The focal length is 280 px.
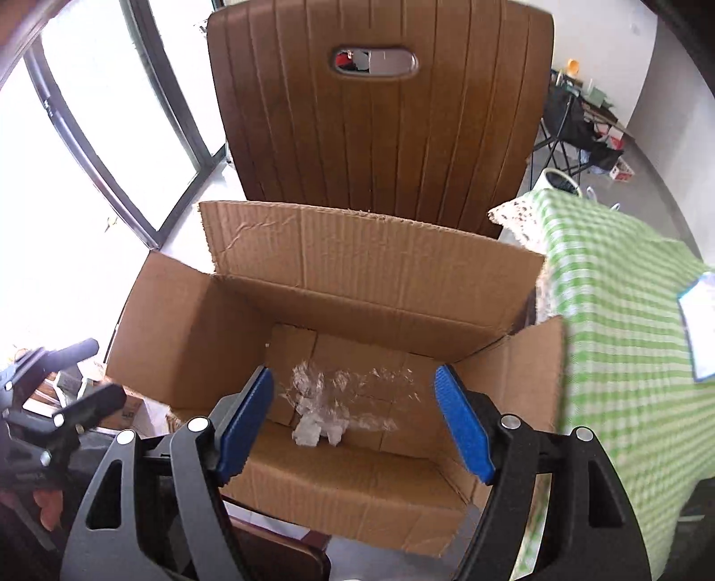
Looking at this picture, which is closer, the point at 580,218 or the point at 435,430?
the point at 580,218

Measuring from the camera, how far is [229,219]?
219 millimetres

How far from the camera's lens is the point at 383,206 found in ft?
1.190

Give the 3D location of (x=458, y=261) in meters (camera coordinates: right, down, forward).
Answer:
(0.073, -0.024, 0.186)

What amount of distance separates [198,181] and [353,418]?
161.9 centimetres

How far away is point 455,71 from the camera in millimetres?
200

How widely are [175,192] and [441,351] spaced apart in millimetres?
1620

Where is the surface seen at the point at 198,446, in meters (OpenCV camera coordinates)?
(-0.045, 0.043, 0.061)

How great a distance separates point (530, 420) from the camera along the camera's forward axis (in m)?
0.137

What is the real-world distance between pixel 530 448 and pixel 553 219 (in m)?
0.196

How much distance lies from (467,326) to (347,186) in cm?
23.8

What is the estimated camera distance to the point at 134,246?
3.513 ft

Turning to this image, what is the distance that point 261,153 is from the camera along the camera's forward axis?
1.008ft

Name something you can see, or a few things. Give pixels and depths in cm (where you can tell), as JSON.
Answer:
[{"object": "white packet", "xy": [700, 326]}, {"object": "green checked cloth", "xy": [626, 313]}, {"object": "open cardboard box", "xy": [349, 295], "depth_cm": 23.3}, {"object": "crumpled white tissue", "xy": [320, 429], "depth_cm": 32.7}]

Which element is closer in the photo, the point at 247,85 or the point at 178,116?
the point at 247,85

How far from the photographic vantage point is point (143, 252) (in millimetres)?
1134

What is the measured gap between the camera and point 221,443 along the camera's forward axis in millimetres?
65

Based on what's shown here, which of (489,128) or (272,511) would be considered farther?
(489,128)
